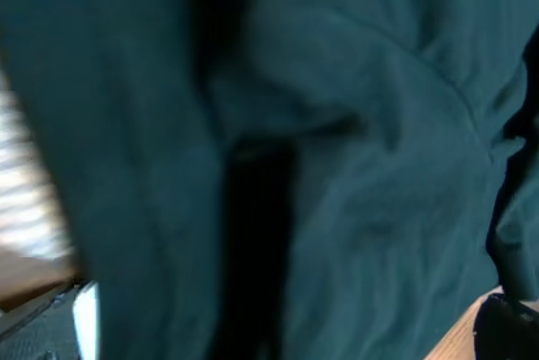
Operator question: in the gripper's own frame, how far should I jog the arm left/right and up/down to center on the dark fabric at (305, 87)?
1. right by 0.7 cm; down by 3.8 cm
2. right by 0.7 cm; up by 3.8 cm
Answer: 2
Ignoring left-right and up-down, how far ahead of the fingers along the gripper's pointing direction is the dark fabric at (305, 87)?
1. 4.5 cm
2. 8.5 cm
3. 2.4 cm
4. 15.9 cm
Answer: 1
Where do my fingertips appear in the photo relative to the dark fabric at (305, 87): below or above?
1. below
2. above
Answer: 1
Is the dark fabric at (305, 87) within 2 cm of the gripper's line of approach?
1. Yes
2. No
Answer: 2
